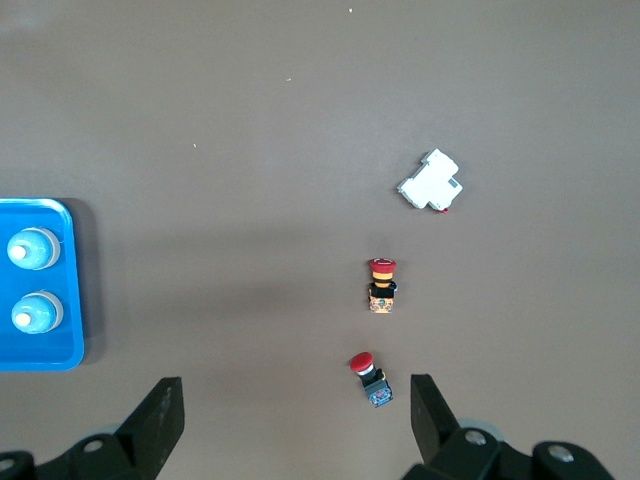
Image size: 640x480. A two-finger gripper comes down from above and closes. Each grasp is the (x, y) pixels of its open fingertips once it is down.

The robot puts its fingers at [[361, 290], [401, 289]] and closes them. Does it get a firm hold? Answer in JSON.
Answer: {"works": true}

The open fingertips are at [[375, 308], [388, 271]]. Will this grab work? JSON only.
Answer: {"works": false, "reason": "finger_hits_object"}

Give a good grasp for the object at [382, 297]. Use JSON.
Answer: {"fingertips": [[362, 284], [400, 283]]}

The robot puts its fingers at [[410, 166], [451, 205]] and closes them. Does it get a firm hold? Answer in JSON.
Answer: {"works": true}

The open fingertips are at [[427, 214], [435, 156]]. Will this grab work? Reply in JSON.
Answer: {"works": false, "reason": "finger_hits_object"}

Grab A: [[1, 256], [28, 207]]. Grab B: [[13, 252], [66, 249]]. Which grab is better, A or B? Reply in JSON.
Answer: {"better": "B", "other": "slips"}

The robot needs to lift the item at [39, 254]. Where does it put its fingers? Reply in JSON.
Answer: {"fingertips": [[31, 220], [47, 273]]}

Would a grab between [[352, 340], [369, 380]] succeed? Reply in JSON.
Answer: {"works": false, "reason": "finger_hits_object"}

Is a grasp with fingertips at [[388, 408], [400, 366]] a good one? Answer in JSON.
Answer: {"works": false, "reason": "slips"}

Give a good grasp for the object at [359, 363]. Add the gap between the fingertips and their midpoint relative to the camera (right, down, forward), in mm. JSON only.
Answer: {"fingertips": [[356, 385], [387, 367]], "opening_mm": 57, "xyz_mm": [78, 213, 610]}

